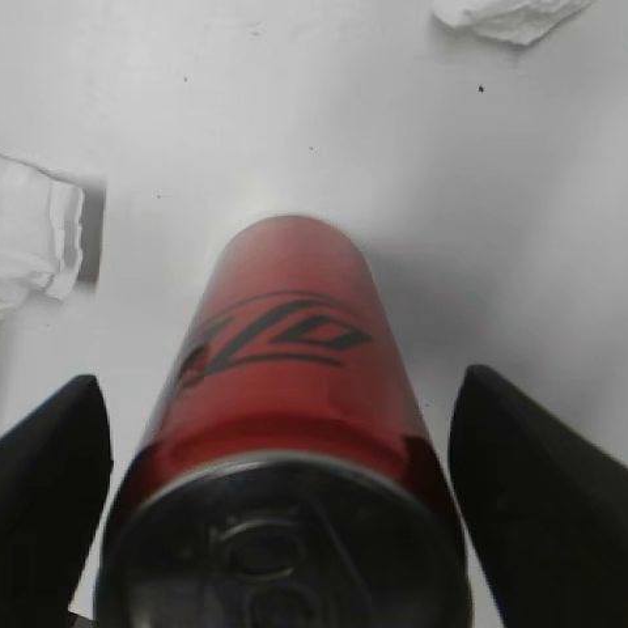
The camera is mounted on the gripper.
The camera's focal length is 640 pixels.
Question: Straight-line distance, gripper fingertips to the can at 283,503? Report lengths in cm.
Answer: 3.5

